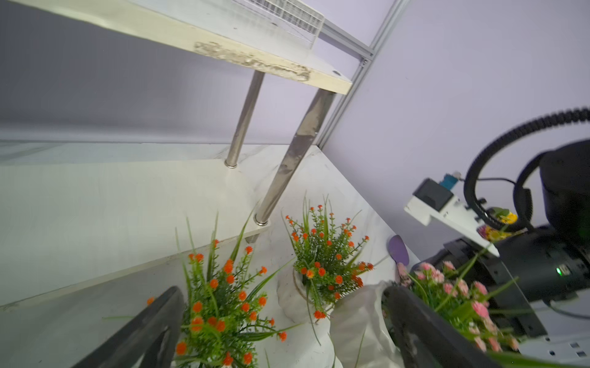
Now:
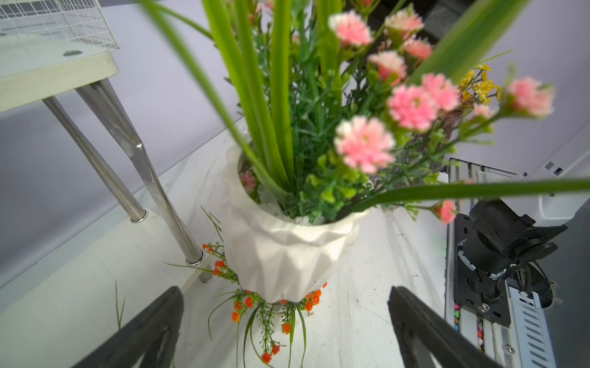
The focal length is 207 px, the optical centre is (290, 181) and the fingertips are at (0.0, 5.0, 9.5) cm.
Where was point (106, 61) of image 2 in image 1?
[348, 87]
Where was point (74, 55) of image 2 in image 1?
[340, 76]
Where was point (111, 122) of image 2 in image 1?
[316, 111]
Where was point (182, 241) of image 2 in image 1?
[265, 206]
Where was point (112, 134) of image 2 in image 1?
[305, 115]
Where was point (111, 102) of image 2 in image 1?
[327, 103]
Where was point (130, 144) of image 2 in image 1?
[311, 128]
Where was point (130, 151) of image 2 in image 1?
[303, 131]
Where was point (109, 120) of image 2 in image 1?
[316, 110]
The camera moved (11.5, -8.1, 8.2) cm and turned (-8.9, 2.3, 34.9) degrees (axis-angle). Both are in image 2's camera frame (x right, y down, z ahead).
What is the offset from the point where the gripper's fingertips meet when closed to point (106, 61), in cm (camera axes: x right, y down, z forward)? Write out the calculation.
In image 1: (348, 87)
Lens distortion: small
Corrected for the turn = (348, 87) rotated by (8.9, -2.3, -34.9) degrees = (265, 31)
Disparity in x = 265 - 106 = 159 px
Pixels from centre = 265 - 290 = -25 px
Depth = (focal length * move right - pixels from centre * move ahead) / disparity = (207 * 11.5 - (-25) * 8.2) / 159 = (2380.5 - (-205)) / 159 = 2585.5 / 159 = 16.3 cm
Right of the camera: about -14.6 cm
Down from the camera: about -8.9 cm
From the fingertips = (right, down, depth) - fingertips = (-14.6, -8.9, 16.3) - (0.0, 5.0, 9.5) = (-14.6, -13.9, 6.8) cm
Between the fingers? no
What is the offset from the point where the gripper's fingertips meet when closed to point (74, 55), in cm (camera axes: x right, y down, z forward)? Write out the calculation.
In image 1: (340, 76)
Lens distortion: small
Corrected for the turn = (340, 76) rotated by (8.9, -2.3, -34.9) degrees = (251, 25)
Disparity in x = 251 - 74 = 177 px
Pixels from centre = 251 - 290 = -39 px
Depth = (focal length * move right - pixels from centre * move ahead) / disparity = (207 * 11.5 - (-39) * 8.2) / 177 = (2380.5 - (-319.8)) / 177 = 2700.3 / 177 = 15.3 cm
Right of the camera: about -16.1 cm
Down from the camera: about -8.8 cm
From the fingertips = (right, down, depth) - fingertips = (-16.1, -8.8, 15.3) - (0.0, 5.0, 9.5) = (-16.1, -13.8, 5.8) cm
Between the fingers? no
